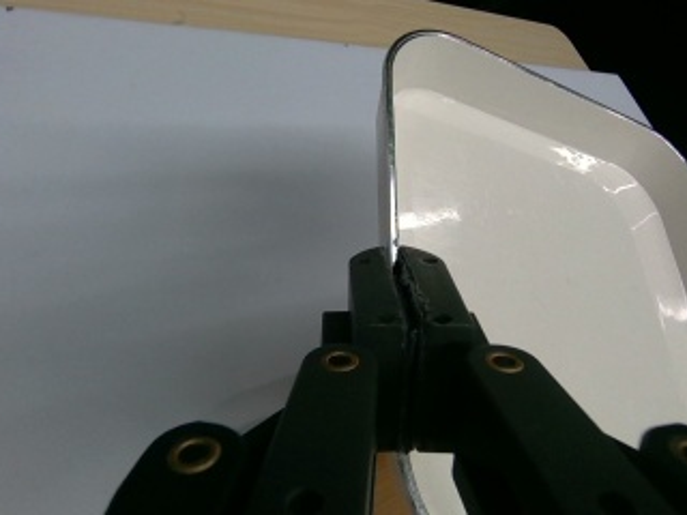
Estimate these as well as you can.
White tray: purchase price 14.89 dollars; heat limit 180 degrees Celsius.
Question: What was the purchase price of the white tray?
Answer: 14.89 dollars

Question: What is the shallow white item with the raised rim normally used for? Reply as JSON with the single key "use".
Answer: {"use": "holding or serving food or small items"}

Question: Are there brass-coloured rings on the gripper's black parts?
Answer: Yes, there are.

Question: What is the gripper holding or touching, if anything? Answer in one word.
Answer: Tray

Question: Can you estimate how far the plate near (x=544, y=282) is from the white tabletop near (x=114, y=215)?
Answer: Approximately 18.8 centimeters.

Question: I'd like the distance from the camera to the white tabletop near (x=114, y=215).
Answer: 20.7 centimeters or so.

Question: Report the depth value at the spot at pixel (x=273, y=198).
Answer: Around 24.9 centimeters.

